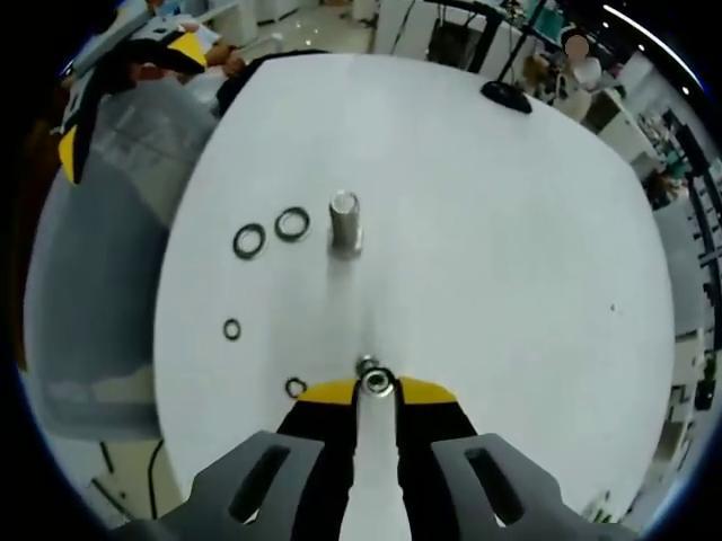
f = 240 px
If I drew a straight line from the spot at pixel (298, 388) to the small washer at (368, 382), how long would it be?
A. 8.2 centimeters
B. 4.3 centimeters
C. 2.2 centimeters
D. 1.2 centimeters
A
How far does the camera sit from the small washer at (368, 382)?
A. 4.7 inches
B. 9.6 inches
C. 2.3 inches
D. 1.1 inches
A
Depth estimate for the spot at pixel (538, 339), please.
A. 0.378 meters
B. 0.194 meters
B
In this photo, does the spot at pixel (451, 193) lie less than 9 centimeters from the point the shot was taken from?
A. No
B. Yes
A
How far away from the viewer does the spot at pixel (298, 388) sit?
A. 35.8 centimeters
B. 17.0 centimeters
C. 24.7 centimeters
B
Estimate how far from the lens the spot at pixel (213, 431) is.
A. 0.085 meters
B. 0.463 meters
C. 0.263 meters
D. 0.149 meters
D
